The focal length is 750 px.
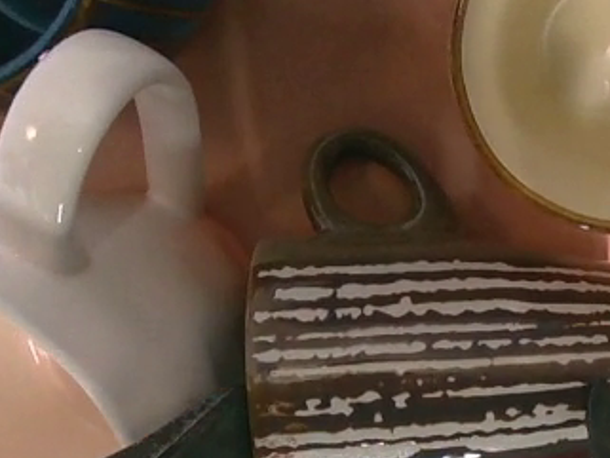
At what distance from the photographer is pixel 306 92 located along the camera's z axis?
19.7 cm

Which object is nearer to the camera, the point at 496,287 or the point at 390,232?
the point at 496,287

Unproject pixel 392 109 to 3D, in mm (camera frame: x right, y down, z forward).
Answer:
(23, -30, 193)

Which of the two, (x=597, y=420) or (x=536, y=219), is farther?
(x=536, y=219)

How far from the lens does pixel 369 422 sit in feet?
0.44

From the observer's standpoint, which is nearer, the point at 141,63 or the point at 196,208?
the point at 141,63

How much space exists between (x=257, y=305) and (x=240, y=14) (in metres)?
0.09

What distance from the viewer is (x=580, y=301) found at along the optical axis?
0.477 ft

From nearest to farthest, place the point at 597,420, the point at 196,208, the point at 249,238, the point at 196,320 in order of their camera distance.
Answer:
the point at 597,420 < the point at 196,320 < the point at 196,208 < the point at 249,238

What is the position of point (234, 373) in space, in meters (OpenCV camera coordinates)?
(-0.015, 0.030, 0.158)

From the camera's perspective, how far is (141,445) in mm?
110

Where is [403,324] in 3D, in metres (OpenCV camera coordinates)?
(0.019, 0.018, 0.140)

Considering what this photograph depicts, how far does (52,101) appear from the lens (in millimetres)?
128

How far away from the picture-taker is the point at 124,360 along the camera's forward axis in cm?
13.2

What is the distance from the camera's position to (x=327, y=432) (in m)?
0.14

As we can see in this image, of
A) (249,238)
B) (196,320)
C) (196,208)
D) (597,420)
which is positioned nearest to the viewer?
(597,420)

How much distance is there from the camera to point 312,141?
0.20 metres

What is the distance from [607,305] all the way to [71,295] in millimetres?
102

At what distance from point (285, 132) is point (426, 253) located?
0.07 metres

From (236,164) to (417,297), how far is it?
3.13 inches

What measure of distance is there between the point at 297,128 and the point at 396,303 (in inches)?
2.86

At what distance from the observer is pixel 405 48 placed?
18.9cm

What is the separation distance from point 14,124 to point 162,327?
43 millimetres
